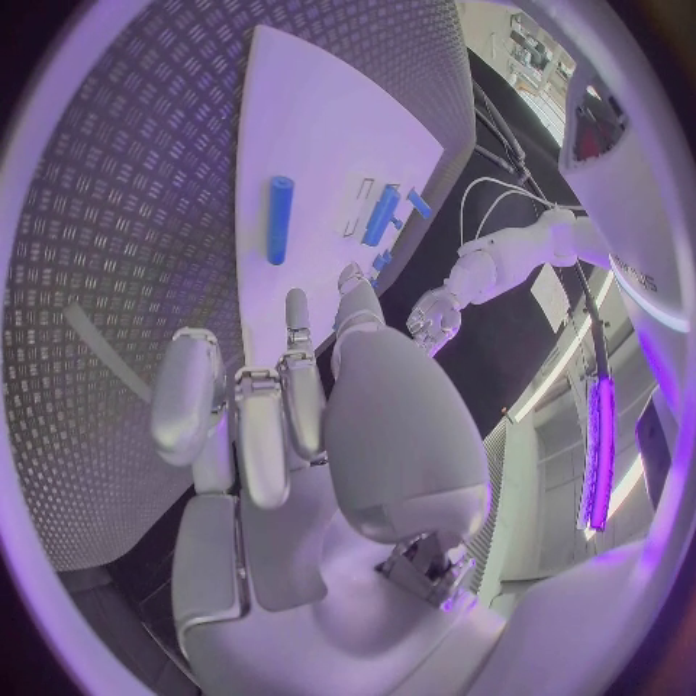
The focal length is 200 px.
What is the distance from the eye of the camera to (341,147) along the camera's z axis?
119 millimetres

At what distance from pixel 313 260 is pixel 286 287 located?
3.8cm

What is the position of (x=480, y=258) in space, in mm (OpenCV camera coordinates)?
(296, -149, 336)

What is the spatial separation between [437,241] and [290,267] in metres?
0.85

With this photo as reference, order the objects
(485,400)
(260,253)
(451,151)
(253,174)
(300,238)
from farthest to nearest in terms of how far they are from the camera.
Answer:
(485,400) > (451,151) > (300,238) > (260,253) > (253,174)

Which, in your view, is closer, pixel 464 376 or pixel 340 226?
pixel 340 226

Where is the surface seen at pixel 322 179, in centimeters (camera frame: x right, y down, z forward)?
(-1.4, -10.3, 12.9)

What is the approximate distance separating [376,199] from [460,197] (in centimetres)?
72.7

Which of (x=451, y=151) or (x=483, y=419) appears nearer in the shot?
(x=451, y=151)

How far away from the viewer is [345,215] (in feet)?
0.57

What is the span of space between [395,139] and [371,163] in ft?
0.13

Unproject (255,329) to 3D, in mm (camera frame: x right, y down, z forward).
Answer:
(-87, -14, 189)

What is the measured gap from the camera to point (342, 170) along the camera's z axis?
0.14 metres

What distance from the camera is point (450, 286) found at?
1.200 feet

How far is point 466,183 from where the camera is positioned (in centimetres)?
57.2

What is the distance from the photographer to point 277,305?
0.20 metres

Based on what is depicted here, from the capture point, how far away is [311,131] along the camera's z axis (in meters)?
0.09

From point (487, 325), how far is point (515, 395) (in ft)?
1.36

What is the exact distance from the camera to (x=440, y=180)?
389 millimetres

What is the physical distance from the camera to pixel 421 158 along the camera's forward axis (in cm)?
22.7

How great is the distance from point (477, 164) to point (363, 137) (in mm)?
753

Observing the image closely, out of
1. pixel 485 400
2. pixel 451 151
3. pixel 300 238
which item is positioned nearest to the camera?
pixel 300 238
